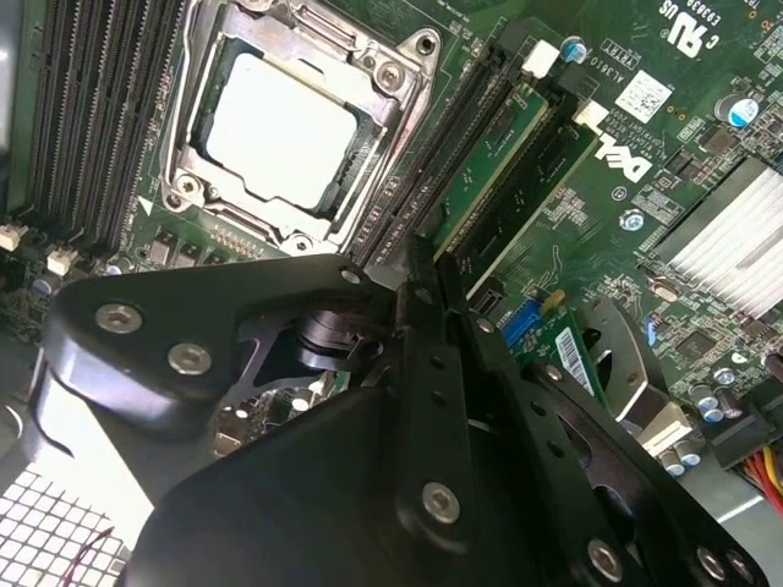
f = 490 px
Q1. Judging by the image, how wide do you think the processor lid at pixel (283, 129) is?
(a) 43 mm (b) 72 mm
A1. a

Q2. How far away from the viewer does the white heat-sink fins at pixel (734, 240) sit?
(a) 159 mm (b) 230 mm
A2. a

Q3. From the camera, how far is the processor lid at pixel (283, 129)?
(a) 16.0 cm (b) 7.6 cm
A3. a

